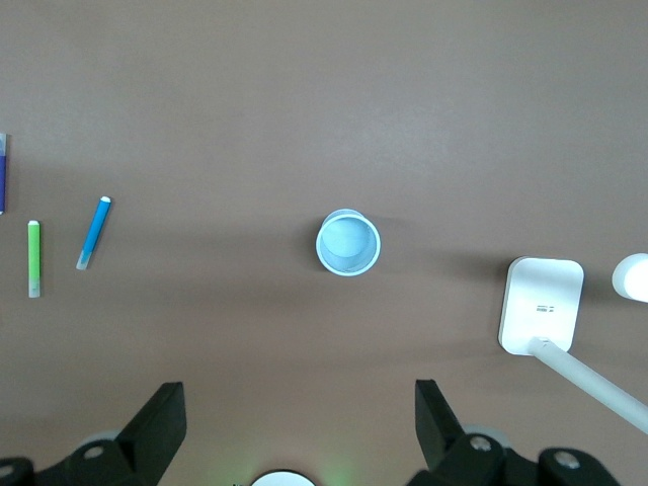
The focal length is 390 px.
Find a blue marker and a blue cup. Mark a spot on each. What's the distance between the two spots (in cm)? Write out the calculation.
Blue marker: at (92, 233), depth ≈ 64.4 cm
Blue cup: at (348, 244), depth ≈ 64.5 cm
Gap in the image plane ≈ 42.4 cm
Depth gap = 64.5 - 64.4 = 0.1 cm
Total distance = sqrt(gap in the image plane^2 + depth gap^2) = sqrt(42.4^2 + 0.1^2) = 42.4 cm
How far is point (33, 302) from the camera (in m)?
0.677
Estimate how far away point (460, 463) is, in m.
0.096
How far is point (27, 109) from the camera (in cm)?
62.5
